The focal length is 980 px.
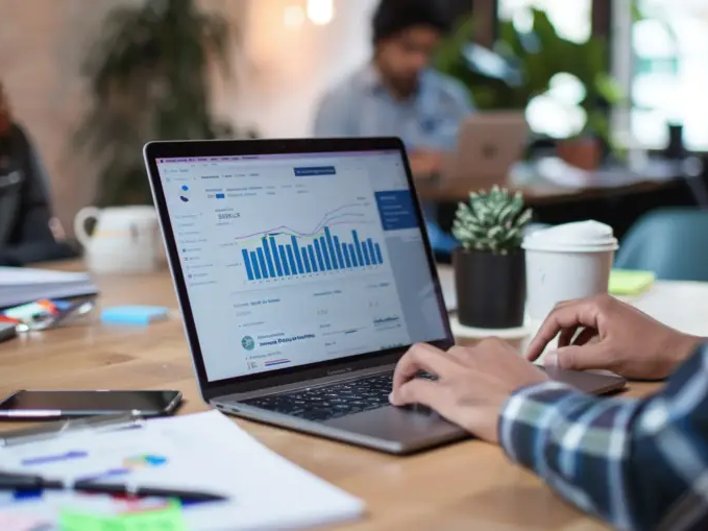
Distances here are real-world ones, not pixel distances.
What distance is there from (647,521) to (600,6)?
577 cm

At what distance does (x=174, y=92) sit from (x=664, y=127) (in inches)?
111

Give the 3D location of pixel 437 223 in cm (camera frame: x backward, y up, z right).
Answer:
(-342, 15, 29)

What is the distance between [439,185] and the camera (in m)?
3.51

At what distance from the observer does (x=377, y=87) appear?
13.5ft

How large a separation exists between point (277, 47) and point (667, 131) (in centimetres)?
215

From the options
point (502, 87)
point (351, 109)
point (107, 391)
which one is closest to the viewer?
point (107, 391)

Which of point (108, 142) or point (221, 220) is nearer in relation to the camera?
point (221, 220)

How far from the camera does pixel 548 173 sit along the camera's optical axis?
4318mm

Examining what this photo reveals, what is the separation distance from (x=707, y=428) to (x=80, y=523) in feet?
1.29

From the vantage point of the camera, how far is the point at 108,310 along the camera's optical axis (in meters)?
1.47

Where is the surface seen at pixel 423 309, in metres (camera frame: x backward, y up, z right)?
(-1.16, -0.05, 0.08)

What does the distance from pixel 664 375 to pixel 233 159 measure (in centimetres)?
51

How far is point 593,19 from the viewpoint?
19.6 ft

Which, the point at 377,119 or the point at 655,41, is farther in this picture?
the point at 655,41

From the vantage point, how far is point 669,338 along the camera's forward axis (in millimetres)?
1032

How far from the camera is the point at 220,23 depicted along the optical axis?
4.48m

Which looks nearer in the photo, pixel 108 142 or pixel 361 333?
pixel 361 333

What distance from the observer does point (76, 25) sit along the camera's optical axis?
14.2ft

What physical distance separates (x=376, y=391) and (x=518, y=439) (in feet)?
0.87

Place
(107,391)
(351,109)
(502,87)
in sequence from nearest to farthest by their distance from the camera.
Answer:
(107,391), (351,109), (502,87)

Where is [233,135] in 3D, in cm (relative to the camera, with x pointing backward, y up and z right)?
(-452, 60, -56)

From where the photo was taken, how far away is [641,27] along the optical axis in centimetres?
590
